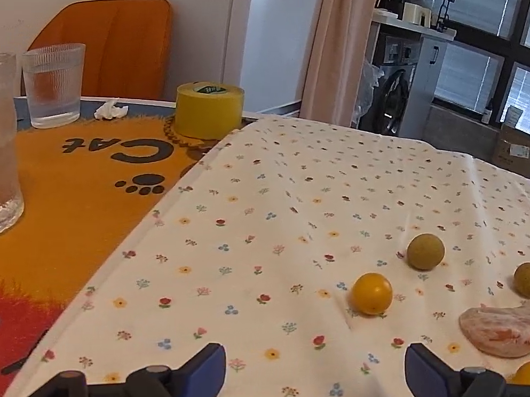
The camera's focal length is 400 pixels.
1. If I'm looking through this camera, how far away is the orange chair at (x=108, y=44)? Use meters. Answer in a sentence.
The depth of the orange chair at (x=108, y=44) is 0.816 m.
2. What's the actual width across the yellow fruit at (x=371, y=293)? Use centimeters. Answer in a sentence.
Edge to edge, the yellow fruit at (x=371, y=293) spans 2.5 cm.
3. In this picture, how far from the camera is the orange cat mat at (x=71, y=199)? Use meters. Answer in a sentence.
Along the camera's viewing axis, the orange cat mat at (x=71, y=199) is 0.278 m out.
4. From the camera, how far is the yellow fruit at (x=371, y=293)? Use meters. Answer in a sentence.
The yellow fruit at (x=371, y=293) is at a depth of 0.226 m.
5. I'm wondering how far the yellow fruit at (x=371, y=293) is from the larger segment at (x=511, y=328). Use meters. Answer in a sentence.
A straight line from the larger segment at (x=511, y=328) to the yellow fruit at (x=371, y=293) would be 0.089 m long.
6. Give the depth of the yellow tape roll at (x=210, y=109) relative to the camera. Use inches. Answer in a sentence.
The z-distance from the camera to the yellow tape roll at (x=210, y=109) is 15.8 in.
